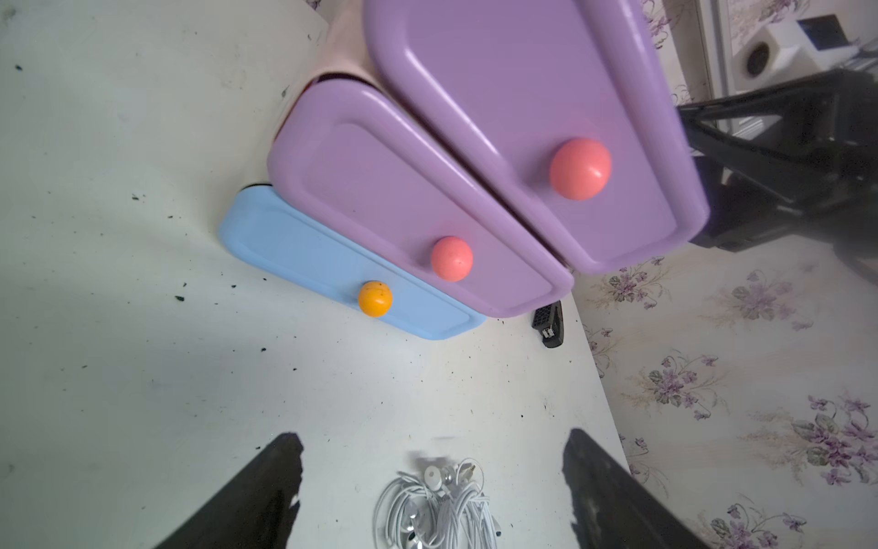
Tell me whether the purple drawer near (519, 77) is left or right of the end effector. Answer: right
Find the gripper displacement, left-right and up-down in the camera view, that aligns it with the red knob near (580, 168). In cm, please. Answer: right 6.0 / up 6.6
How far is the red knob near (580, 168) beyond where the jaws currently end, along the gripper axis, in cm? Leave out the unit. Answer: 6.8
